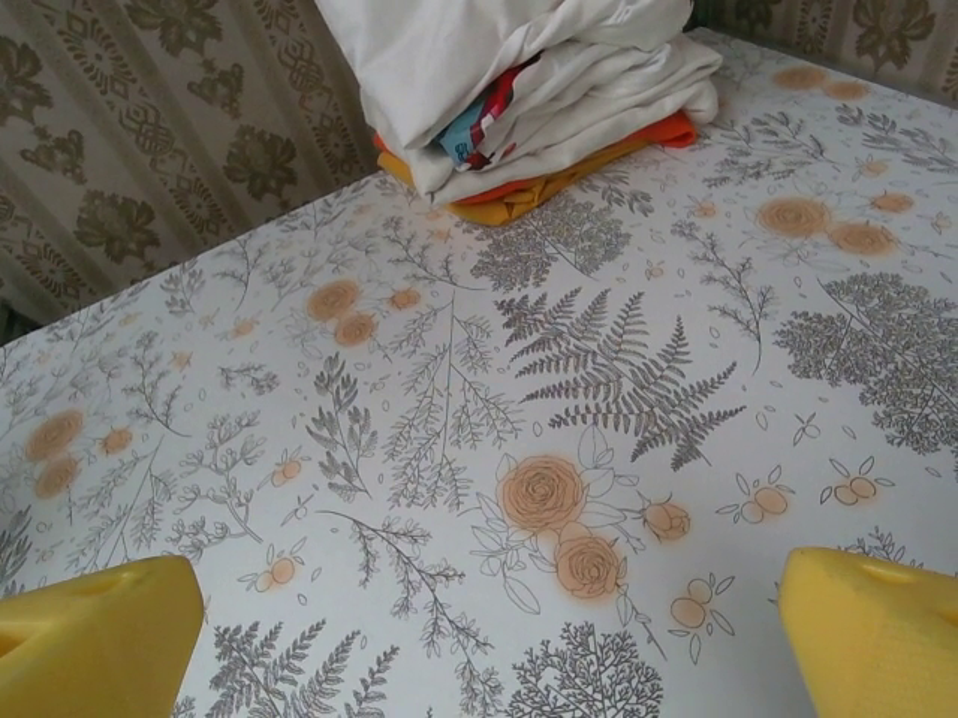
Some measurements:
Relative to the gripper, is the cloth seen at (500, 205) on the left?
no

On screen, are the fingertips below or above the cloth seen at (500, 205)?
below

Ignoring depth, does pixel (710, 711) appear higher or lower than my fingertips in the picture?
lower

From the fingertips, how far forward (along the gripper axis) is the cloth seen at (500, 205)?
about 35.3 cm

